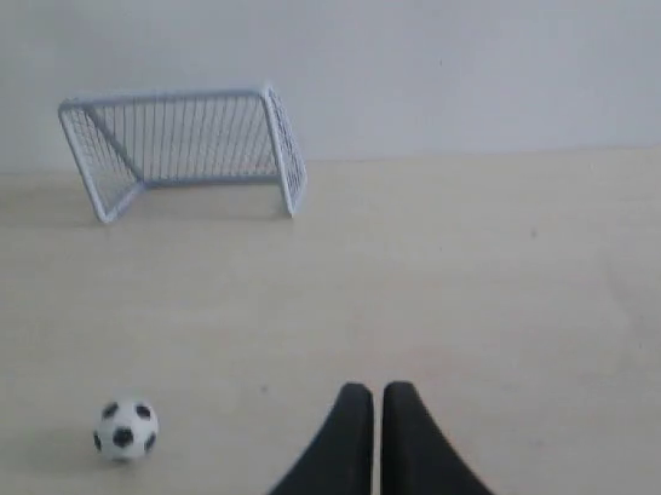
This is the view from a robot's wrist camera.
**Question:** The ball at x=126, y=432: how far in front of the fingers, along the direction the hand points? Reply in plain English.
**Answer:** Roughly 187 millimetres.

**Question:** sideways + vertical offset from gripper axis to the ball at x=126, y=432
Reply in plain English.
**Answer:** Translate 142 millimetres left and 136 millimetres down.

